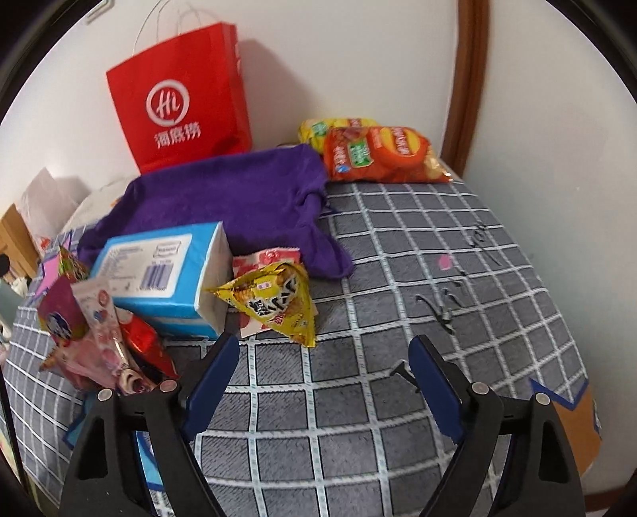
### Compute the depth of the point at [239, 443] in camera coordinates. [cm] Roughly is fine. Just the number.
13

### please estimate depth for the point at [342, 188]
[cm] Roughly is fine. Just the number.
33

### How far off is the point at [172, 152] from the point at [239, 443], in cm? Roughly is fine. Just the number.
45

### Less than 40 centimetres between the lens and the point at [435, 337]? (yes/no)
Yes.

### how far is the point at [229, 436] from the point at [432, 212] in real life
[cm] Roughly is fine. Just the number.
33

